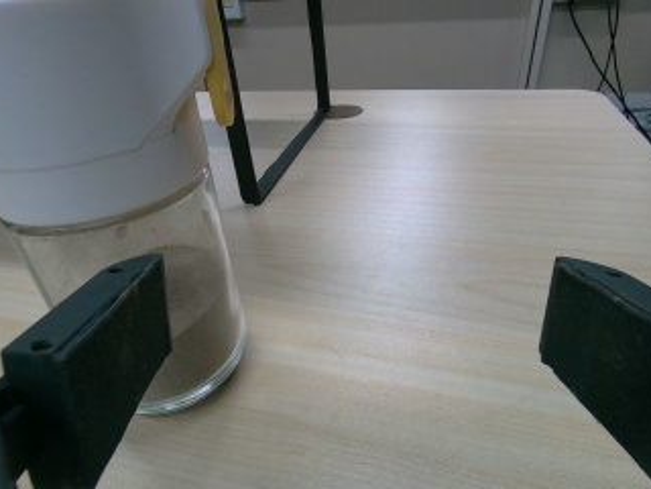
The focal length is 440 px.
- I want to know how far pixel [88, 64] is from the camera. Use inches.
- Its depth is about 3 in.
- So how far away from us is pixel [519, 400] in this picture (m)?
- It's roughly 0.14 m from the lens.
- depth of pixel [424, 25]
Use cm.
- The camera is 129 cm from pixel [424, 25].
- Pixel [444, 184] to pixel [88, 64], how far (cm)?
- Looks like 22 cm.
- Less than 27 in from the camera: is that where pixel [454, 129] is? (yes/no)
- Yes.
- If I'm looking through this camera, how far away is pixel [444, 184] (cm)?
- Estimated at 27 cm.
